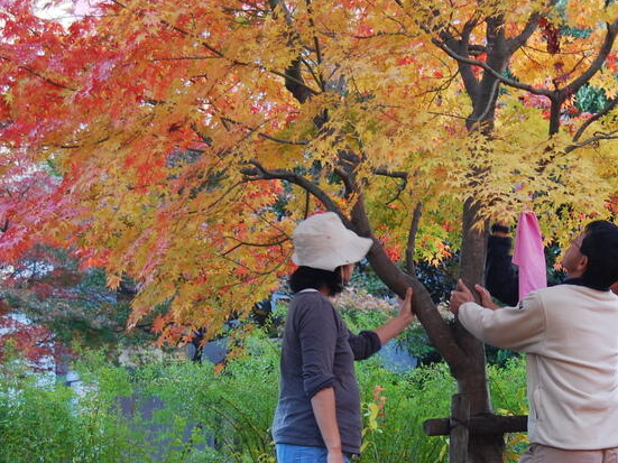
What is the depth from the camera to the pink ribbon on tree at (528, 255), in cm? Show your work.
Edges: (523, 212), (533, 291)
Physical size across the line of sight: about 32.3 cm
Size in the image = sqrt((533 - 523)^2 + (291 - 212)^2) = 80 px
Focal length: about 1100 px
Depth = focal length * physical size / size in the image = 1100 * 32.3 / 80 = 444.1 cm
